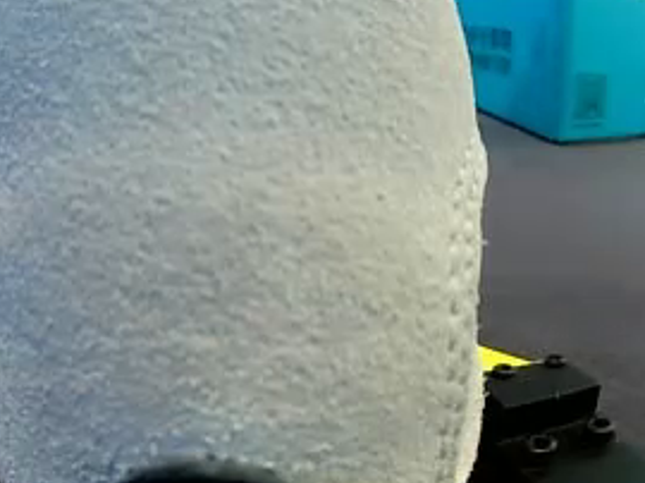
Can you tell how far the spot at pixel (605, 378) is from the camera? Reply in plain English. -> The spot at pixel (605, 378) sits about 0.15 m away.
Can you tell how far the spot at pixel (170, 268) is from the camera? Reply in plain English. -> The spot at pixel (170, 268) sits about 0.05 m away.
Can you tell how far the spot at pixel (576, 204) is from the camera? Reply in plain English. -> The spot at pixel (576, 204) sits about 0.28 m away.
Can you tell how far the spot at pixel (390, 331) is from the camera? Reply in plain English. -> The spot at pixel (390, 331) sits about 0.05 m away.
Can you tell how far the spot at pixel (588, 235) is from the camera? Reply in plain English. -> The spot at pixel (588, 235) sits about 0.25 m away.
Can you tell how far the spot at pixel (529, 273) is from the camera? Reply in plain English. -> The spot at pixel (529, 273) sits about 0.21 m away.
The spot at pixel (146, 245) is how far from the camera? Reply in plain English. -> The spot at pixel (146, 245) sits about 0.05 m away.
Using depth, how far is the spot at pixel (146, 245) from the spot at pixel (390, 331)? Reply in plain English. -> Around 0.03 m.
